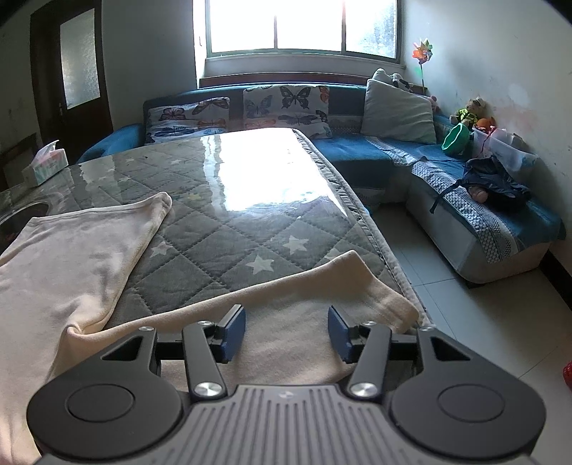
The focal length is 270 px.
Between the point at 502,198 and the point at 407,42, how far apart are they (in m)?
2.245

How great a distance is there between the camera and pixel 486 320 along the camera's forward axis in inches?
34.48

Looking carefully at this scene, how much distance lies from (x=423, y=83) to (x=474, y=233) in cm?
191.4

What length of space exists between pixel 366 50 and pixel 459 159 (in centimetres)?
175.3

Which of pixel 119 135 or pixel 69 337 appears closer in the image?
pixel 69 337

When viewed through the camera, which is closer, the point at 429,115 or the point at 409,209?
the point at 409,209

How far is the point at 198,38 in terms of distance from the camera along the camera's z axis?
156.7 cm

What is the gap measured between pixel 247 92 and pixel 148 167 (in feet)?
4.944

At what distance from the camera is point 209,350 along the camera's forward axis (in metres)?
0.076

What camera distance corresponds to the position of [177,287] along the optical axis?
0.196 metres

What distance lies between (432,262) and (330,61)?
2154 millimetres

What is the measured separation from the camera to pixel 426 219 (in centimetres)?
129.2

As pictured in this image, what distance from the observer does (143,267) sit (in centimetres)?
21.5

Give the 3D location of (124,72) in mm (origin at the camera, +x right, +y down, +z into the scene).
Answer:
(-1262, -1376, 1454)

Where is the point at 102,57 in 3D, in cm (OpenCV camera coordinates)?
(-146.2, -152.1, 131.2)

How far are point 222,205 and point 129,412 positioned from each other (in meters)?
0.272

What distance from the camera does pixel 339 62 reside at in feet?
7.042

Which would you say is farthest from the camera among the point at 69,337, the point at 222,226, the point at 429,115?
the point at 429,115

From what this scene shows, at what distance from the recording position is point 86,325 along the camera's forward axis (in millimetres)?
141

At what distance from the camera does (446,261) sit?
118.6cm

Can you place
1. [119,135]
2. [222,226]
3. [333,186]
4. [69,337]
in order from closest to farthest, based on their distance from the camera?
[69,337] < [222,226] < [333,186] < [119,135]

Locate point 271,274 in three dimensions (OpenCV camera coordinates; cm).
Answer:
(-1.1, 2.1, 20.8)

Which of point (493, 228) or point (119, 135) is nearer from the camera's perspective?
point (493, 228)
